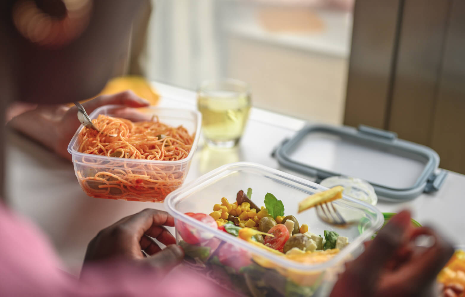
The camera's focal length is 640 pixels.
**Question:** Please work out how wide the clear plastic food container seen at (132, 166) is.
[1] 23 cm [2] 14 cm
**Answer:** 2

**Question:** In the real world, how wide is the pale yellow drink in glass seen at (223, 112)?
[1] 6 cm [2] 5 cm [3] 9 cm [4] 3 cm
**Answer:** 1

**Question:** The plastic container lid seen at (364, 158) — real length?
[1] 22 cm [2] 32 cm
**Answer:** 1

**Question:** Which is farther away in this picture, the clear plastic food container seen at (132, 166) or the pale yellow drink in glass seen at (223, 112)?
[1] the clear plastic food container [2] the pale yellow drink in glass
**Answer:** 2

